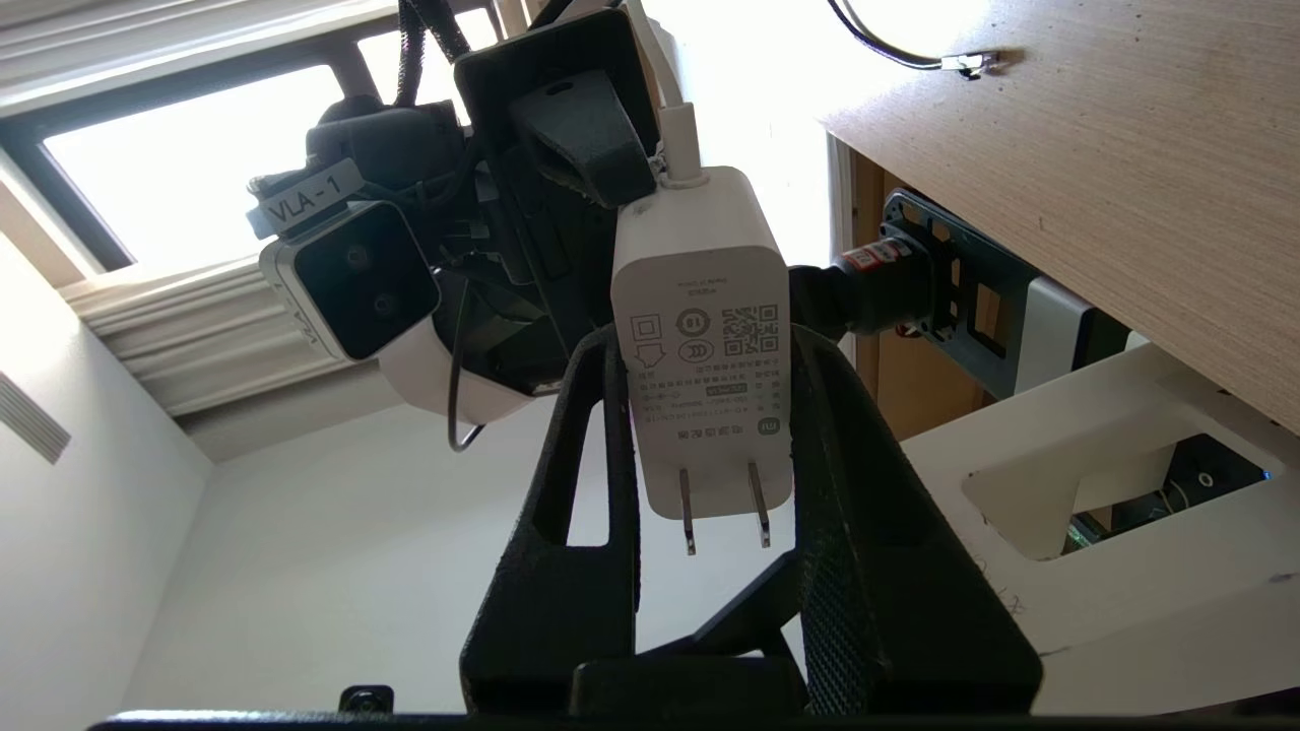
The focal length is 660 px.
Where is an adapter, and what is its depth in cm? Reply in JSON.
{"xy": [702, 280], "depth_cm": 11.2}
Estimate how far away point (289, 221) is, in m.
0.213
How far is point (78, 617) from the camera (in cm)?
178.1
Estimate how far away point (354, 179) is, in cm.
22.3
